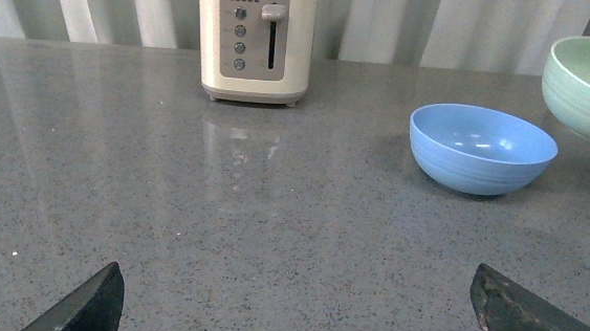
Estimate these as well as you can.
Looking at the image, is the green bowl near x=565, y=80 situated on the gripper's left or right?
Pretty sure it's right.
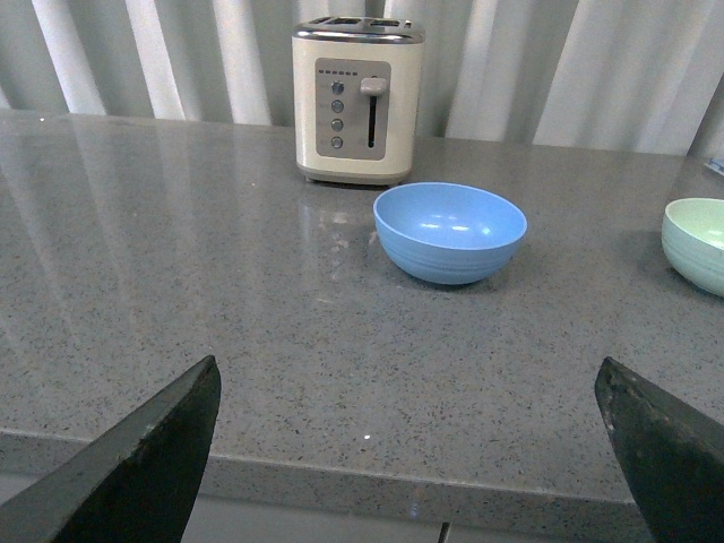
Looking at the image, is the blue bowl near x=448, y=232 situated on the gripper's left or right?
Pretty sure it's right.
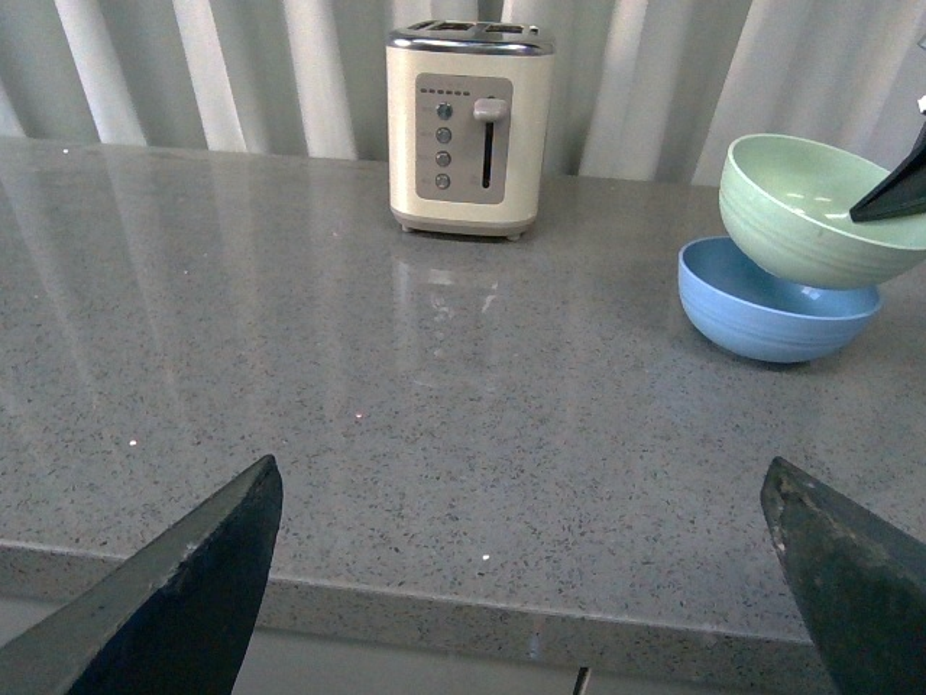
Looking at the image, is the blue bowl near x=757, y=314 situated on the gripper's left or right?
Pretty sure it's right.
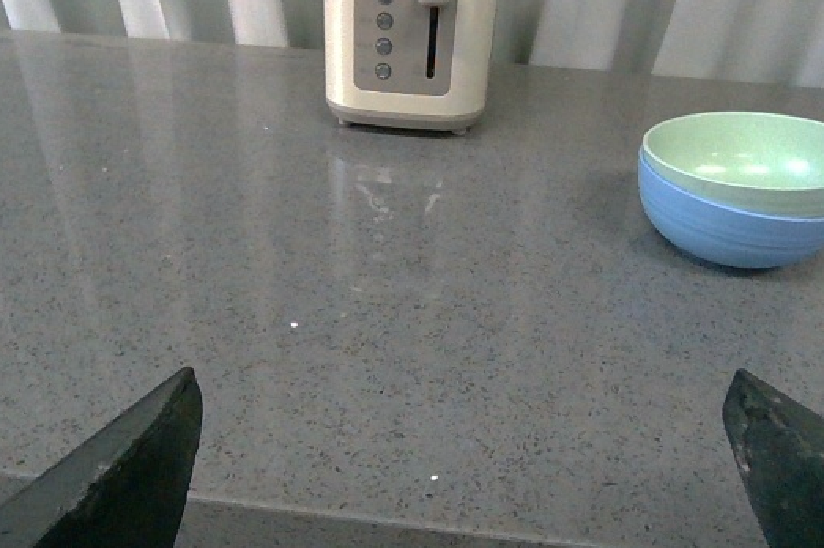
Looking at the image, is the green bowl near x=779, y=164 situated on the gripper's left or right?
Pretty sure it's right.
